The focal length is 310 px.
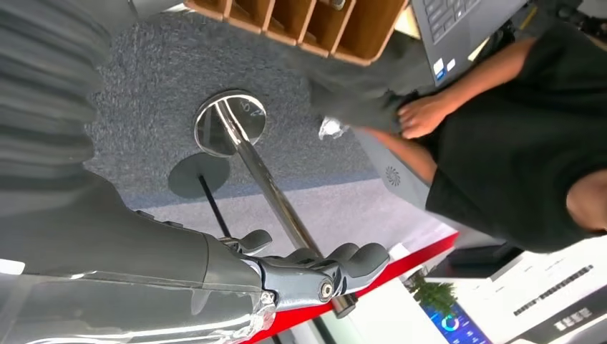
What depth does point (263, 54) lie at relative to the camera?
3.841 feet

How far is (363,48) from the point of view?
23.3 cm

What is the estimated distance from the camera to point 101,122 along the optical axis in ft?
3.492

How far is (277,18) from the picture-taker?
0.758ft

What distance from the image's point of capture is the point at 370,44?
0.743ft

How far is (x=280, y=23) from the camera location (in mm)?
228
